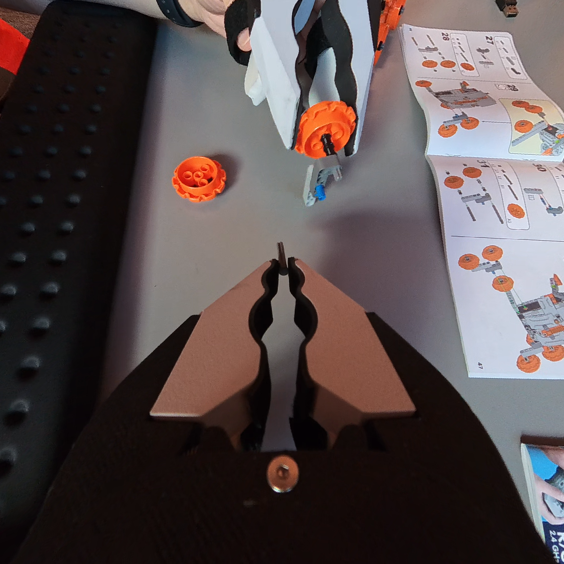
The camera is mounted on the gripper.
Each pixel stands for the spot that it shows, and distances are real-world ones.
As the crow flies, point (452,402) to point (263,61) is 0.185 metres.
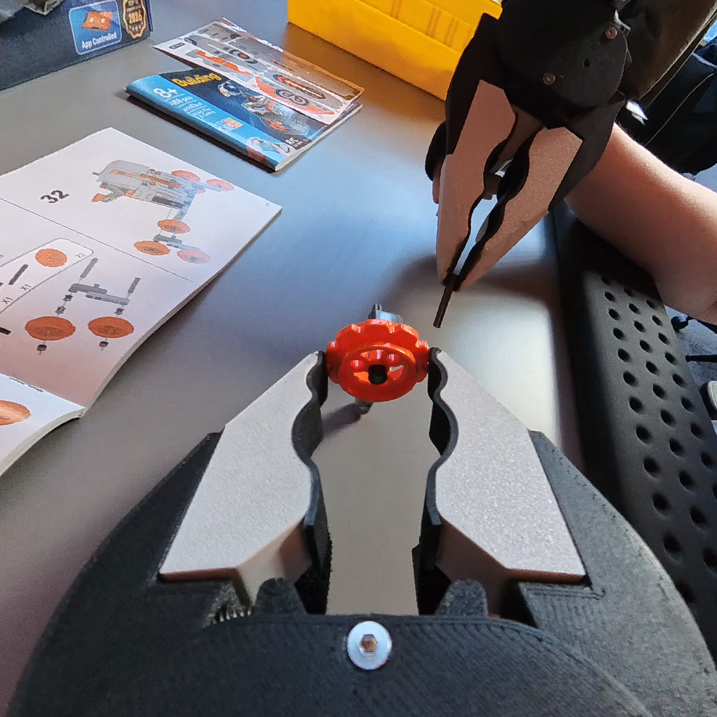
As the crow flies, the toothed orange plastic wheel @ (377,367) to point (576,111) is 0.187 metres.
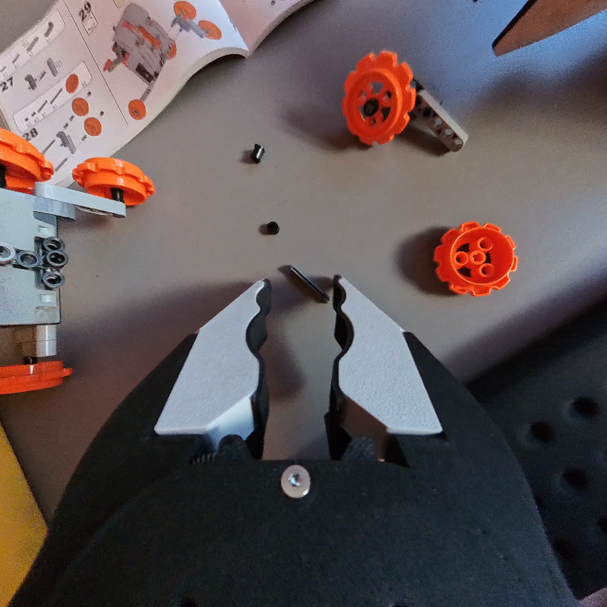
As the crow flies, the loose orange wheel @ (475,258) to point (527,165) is 0.063 metres.
